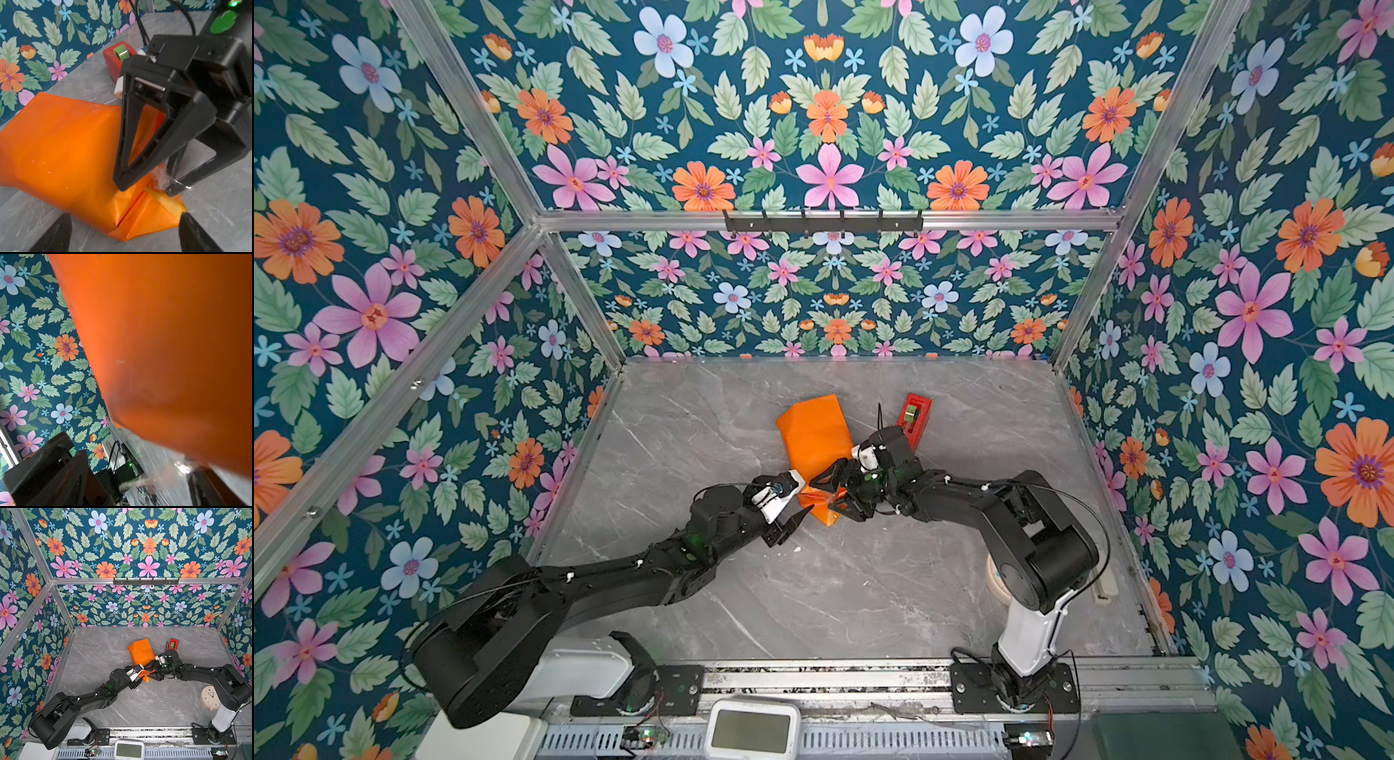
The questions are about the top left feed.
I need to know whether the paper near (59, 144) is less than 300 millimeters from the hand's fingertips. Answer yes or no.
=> yes
